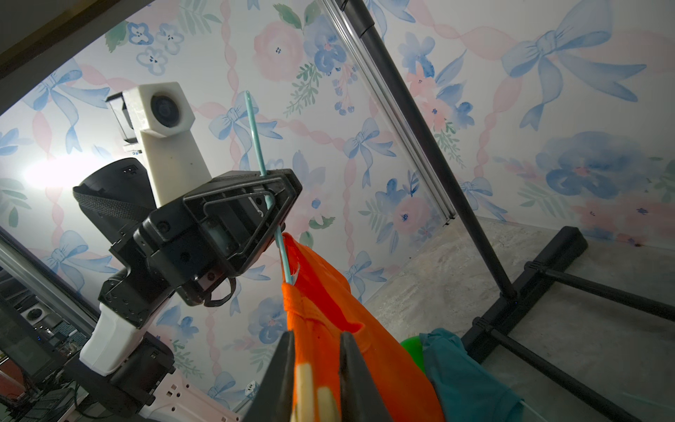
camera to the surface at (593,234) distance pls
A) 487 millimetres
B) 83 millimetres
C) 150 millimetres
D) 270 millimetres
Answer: A
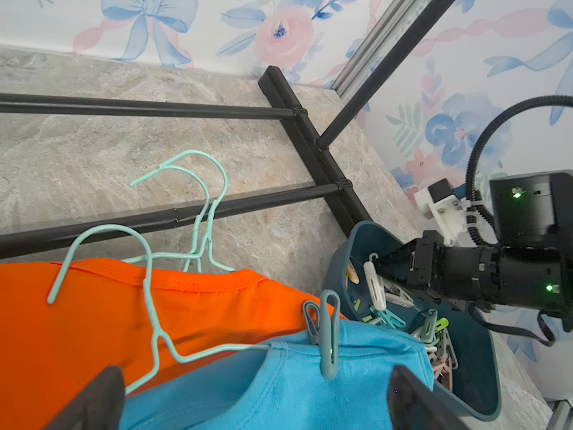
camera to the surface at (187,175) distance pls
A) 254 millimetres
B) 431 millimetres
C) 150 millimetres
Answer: B
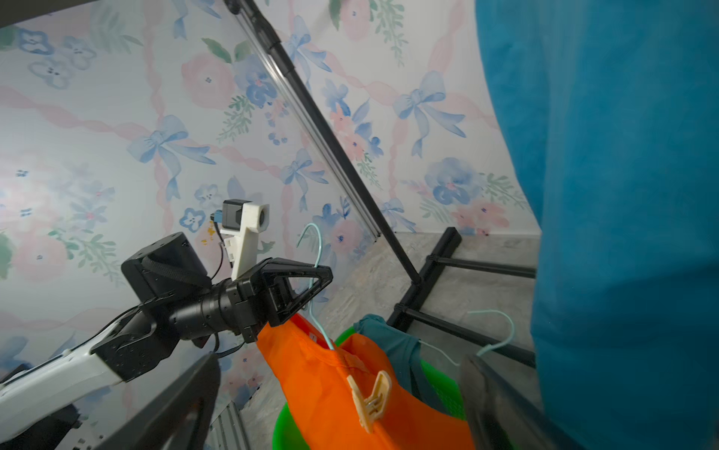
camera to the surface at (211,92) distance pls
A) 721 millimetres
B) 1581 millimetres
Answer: A
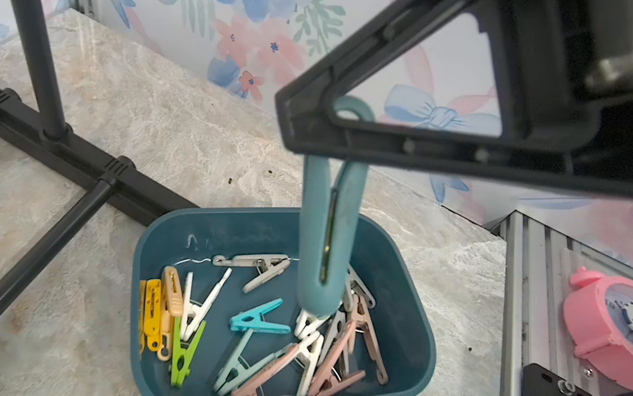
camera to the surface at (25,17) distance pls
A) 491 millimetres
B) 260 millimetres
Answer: B
